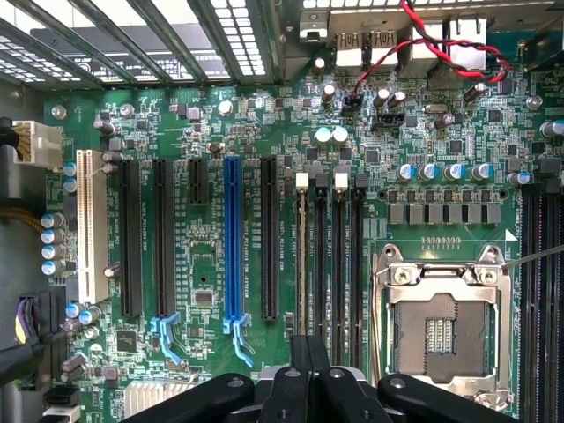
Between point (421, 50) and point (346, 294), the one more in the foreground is point (421, 50).
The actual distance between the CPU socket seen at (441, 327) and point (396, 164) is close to 0.09 m.
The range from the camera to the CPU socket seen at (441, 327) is 0.19 m.
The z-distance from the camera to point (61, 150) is 0.20 m.
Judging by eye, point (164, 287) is 0.20 m from the camera.
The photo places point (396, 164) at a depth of 0.19 m.
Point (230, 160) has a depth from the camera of 0.19 m.
